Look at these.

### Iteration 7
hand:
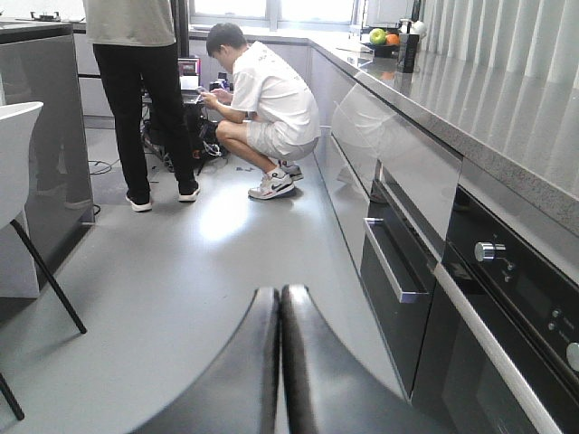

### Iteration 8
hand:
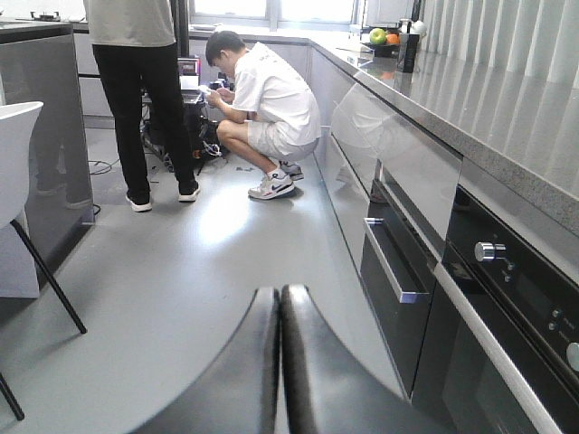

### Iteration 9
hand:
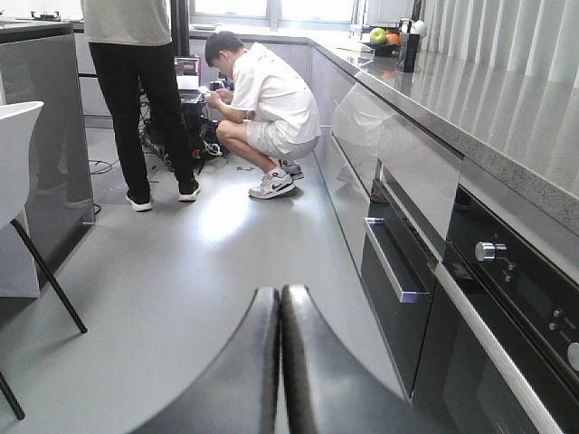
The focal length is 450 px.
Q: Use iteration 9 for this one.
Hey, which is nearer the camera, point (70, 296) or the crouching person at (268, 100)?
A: point (70, 296)
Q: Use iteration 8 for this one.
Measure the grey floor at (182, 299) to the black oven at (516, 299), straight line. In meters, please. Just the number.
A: 1.30
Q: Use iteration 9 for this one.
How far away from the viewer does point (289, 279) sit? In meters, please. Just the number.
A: 1.86
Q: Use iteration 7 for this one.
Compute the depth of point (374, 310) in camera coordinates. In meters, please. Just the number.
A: 1.60
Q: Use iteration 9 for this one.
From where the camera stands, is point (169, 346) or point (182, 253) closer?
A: point (169, 346)
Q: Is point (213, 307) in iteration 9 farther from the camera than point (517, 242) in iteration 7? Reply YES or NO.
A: YES
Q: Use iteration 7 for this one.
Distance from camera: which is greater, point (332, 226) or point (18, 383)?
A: point (332, 226)
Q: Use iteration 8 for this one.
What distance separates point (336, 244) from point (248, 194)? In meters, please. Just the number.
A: 0.73
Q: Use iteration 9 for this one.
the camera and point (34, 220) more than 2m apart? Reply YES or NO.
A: NO
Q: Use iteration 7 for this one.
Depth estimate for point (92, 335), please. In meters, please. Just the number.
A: 1.54
